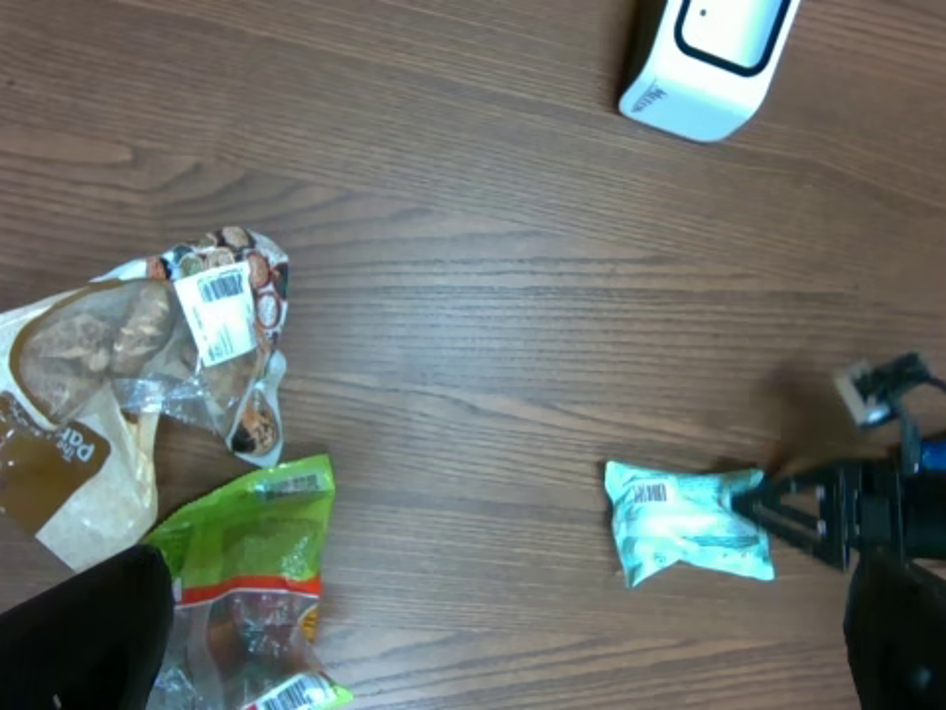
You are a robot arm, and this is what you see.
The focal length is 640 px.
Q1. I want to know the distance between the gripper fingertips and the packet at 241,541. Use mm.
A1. 323 mm

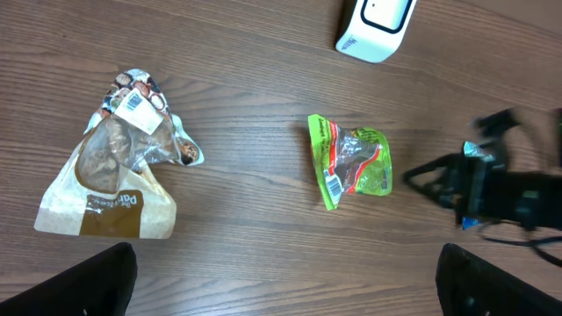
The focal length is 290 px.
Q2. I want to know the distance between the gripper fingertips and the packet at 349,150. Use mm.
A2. 336 mm

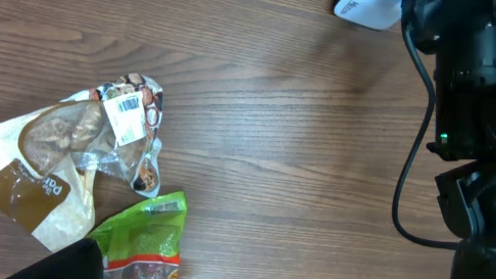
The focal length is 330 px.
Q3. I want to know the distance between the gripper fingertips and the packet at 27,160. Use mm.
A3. 346 mm

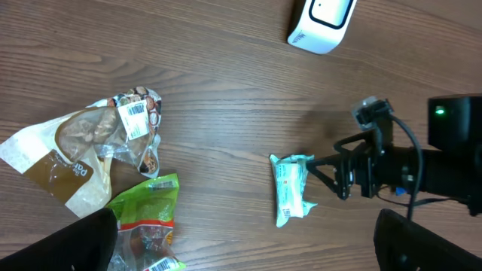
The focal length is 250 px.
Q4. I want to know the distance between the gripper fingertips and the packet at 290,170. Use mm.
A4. 370 mm

